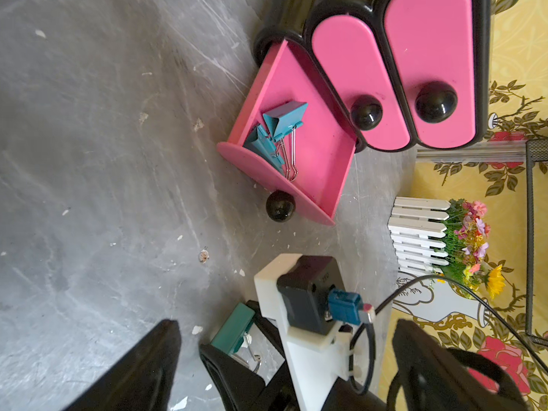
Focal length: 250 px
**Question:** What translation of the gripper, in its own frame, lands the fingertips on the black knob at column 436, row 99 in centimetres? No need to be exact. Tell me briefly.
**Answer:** 12 cm right, 6 cm up and 15 cm forward, gripper frame.

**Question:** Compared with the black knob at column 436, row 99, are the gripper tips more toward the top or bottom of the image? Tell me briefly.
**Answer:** The gripper tips are nearer the bottom of the image than the black knob at column 436, row 99.

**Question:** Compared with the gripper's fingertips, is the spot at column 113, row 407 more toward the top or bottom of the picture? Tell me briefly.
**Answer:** The spot at column 113, row 407 is closer to the bottom edge than the gripper's fingertips.

